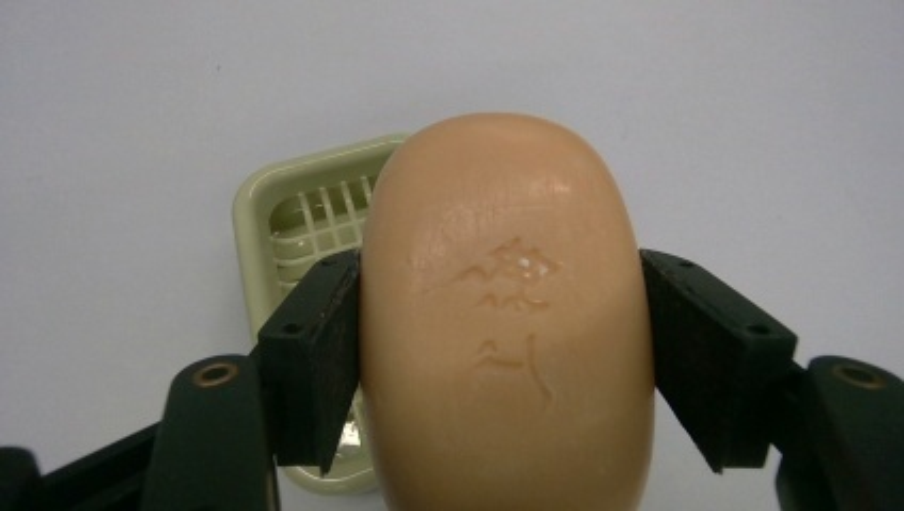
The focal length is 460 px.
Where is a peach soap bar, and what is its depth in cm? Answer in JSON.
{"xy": [506, 356], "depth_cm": 7.5}
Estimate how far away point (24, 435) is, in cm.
16.7
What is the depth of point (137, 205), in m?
0.206
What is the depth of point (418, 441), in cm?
7.5
